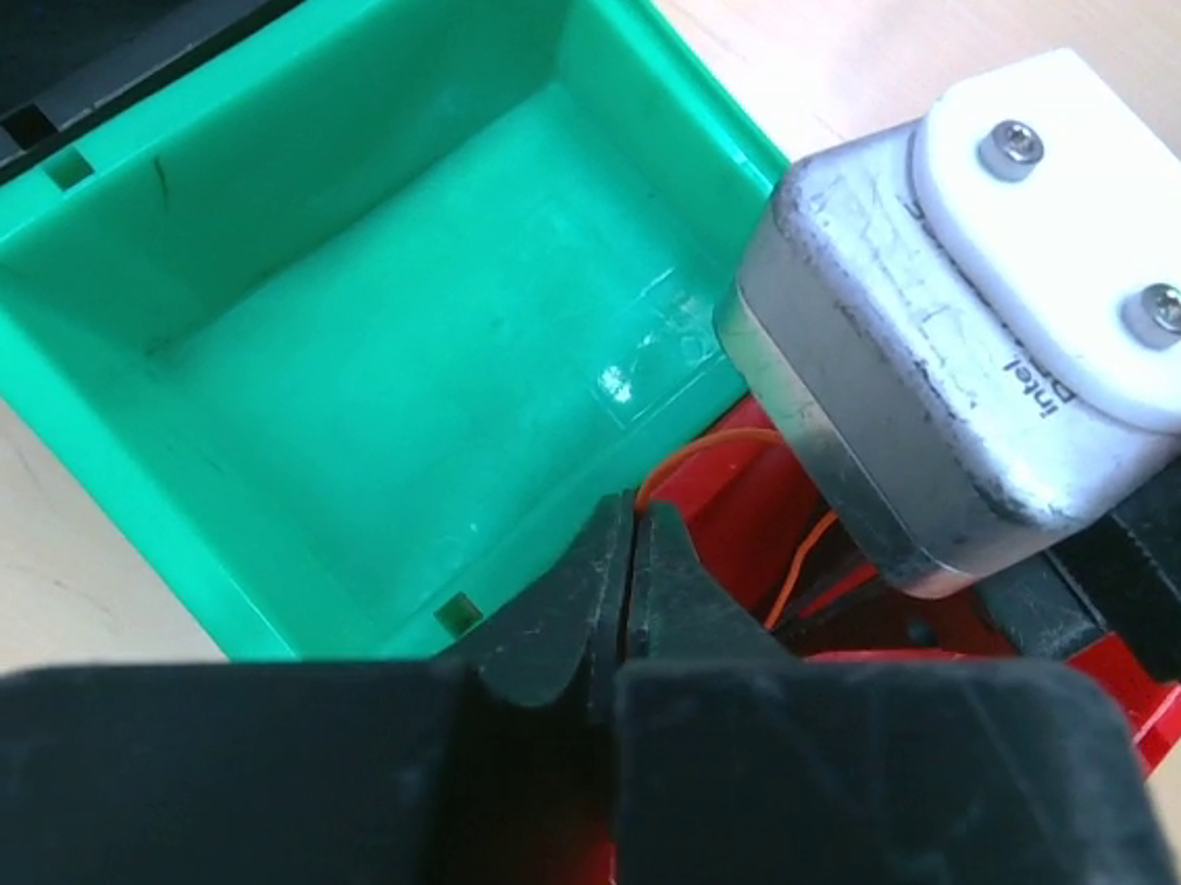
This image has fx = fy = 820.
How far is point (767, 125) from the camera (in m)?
0.27
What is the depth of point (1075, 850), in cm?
3.0
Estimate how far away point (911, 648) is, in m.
0.15
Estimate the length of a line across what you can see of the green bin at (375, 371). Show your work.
True size ≈ 17.6 cm
Opposite edges: (111, 517), (671, 31)
Size in pixels = √((671 - 111)² + (517 - 31)²) = 741 px
